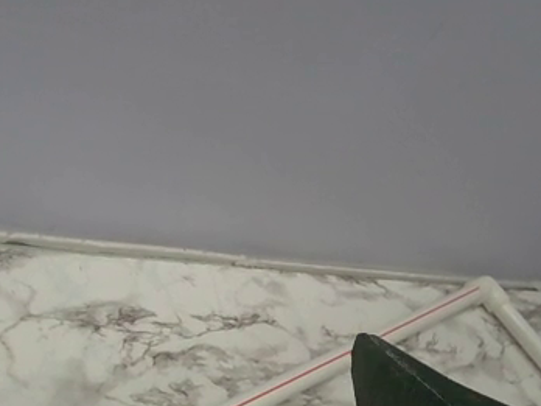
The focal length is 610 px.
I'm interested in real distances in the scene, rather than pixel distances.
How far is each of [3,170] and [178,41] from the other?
20.2cm

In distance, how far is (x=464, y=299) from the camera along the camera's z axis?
0.83 meters

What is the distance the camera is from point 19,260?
0.58 meters

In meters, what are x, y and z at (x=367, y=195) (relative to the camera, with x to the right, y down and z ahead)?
(0.107, -0.007, 0.708)

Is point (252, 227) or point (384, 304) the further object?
point (384, 304)

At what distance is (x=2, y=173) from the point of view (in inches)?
21.39

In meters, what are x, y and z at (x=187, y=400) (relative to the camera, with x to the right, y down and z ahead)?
(-0.079, 0.188, 0.560)

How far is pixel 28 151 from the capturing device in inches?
20.98

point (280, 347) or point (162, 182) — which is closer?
point (162, 182)

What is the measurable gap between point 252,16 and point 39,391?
358 millimetres

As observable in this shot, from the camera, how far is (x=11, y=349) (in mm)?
512

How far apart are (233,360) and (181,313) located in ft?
0.24

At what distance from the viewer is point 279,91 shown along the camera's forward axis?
558 mm

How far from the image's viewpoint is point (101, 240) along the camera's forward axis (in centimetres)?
64.8

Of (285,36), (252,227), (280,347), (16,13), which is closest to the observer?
(16,13)

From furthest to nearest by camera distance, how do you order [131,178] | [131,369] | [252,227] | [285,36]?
[252,227], [131,178], [131,369], [285,36]

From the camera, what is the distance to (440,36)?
55.9 centimetres

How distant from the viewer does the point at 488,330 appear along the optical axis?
846 millimetres

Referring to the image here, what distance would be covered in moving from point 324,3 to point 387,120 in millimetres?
160

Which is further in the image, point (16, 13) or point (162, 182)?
point (162, 182)

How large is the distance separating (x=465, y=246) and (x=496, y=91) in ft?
0.91

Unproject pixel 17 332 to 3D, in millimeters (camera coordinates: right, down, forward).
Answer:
(-231, 117, 526)

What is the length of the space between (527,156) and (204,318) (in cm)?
40.5
